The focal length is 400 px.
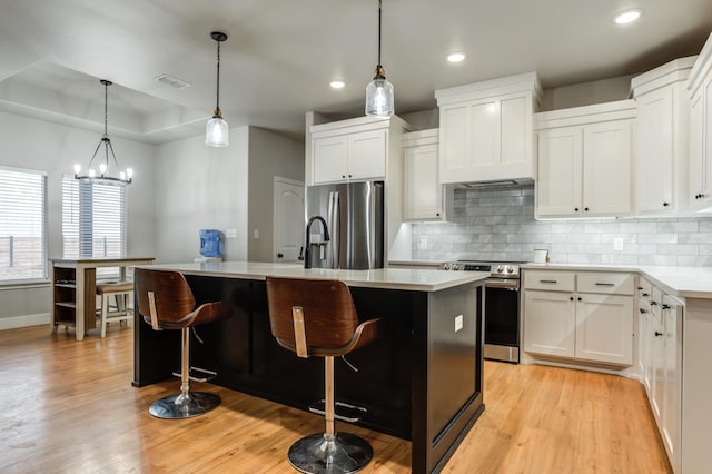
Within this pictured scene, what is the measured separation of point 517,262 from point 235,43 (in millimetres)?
3280

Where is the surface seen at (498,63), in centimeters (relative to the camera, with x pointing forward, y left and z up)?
(355, -125, 152)

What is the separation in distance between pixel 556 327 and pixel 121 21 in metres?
4.19

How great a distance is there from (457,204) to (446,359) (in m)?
2.74

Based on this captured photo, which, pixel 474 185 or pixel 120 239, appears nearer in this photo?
pixel 474 185

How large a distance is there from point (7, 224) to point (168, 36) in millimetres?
3764

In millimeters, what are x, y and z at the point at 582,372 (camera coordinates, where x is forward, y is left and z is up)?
(3479, -1945, -1161)

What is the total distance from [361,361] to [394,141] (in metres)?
2.75

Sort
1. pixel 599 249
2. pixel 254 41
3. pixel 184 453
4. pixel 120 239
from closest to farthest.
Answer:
1. pixel 184 453
2. pixel 254 41
3. pixel 599 249
4. pixel 120 239

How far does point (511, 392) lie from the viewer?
3.00 meters

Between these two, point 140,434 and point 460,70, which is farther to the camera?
point 460,70

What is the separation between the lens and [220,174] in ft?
18.9

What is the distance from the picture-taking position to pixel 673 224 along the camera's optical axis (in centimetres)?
355

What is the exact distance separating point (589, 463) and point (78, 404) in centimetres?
311

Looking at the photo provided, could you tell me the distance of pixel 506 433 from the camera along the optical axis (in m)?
2.34

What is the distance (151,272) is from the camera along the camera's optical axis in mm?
2488

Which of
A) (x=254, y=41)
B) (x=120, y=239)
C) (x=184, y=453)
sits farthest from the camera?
(x=120, y=239)

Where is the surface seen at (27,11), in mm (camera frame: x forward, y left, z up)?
(2750, 2233, 1530)

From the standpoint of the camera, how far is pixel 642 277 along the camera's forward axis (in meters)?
2.99

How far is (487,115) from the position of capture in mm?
3932

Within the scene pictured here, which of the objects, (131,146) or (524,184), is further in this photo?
(131,146)

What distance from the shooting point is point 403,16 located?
9.22 feet

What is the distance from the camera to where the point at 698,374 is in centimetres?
168
